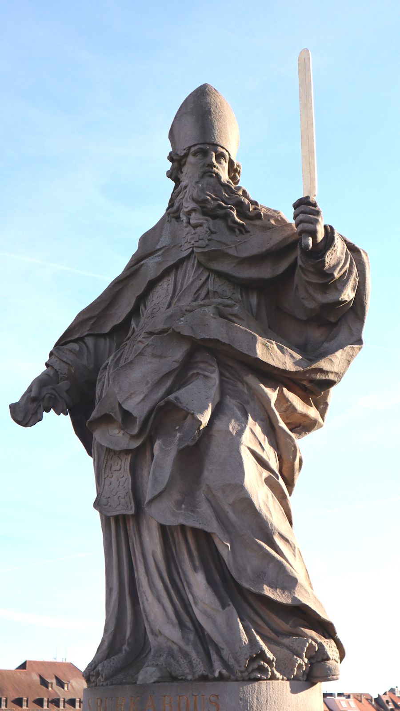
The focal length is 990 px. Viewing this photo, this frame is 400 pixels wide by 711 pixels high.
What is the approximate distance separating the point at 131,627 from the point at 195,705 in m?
0.79

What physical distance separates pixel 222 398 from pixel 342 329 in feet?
3.48

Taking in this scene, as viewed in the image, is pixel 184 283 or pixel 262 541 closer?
pixel 262 541

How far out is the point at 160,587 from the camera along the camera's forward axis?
6.02 m

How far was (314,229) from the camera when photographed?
638 centimetres

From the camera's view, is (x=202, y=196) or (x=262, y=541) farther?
(x=202, y=196)

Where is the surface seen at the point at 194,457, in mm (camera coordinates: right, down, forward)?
(-35, 640, 6227)

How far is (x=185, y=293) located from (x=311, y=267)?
3.05 feet

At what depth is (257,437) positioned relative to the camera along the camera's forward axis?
6.27 metres

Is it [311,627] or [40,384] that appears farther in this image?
[40,384]

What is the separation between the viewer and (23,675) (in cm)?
3375

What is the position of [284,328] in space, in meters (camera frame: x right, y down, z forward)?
(0.60, -0.20, 7.07)

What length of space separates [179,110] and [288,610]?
3871 millimetres

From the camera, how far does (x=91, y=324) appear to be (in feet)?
24.6

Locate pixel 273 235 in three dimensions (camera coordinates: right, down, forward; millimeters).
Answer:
(515, -842, 6922)

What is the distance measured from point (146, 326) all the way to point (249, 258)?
0.86 metres

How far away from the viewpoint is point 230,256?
6.88m

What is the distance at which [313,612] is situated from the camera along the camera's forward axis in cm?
573

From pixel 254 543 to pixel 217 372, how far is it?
119cm

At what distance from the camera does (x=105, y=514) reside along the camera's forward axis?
641cm

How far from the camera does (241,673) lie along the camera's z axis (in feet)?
17.9
